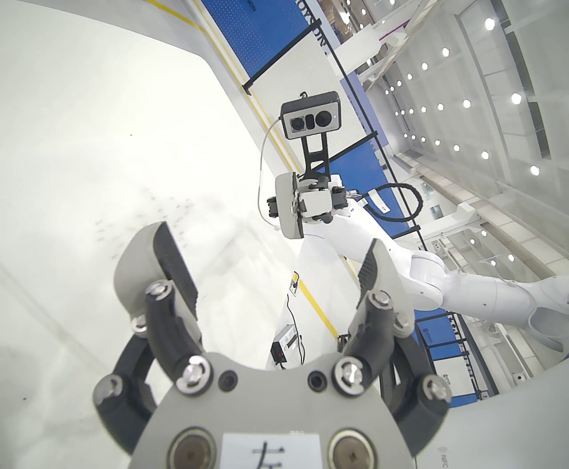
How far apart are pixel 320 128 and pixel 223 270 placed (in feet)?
0.798

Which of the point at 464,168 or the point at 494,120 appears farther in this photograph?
the point at 464,168

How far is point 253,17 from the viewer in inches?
92.11

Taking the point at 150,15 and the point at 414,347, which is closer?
the point at 414,347

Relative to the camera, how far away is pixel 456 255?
512.1 cm

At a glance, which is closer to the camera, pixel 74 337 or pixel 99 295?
pixel 74 337

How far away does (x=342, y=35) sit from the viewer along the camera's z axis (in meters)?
4.497

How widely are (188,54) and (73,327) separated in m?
0.607

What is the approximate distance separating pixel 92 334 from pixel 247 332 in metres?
0.210

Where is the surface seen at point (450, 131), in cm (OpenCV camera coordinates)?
(427.1, -253.2, 495.7)

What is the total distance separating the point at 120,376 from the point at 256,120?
3.132m

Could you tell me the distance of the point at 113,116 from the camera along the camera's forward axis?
265 millimetres

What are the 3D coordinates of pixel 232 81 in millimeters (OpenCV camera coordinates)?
(-537, -1859, 2512)

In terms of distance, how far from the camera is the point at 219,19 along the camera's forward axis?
2.419m

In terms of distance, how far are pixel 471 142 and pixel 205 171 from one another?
6.537 m

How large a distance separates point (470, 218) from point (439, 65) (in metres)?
3.477

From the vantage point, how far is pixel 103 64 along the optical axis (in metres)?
0.277

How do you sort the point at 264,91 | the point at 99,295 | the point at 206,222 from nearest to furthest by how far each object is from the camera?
the point at 99,295 < the point at 206,222 < the point at 264,91

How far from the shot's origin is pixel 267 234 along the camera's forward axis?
502 millimetres

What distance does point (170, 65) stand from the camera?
1.355 ft

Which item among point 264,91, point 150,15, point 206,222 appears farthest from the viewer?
point 264,91

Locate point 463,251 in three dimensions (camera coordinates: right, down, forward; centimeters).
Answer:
(467.8, 41.1, 510.9)

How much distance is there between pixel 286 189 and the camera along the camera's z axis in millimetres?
181
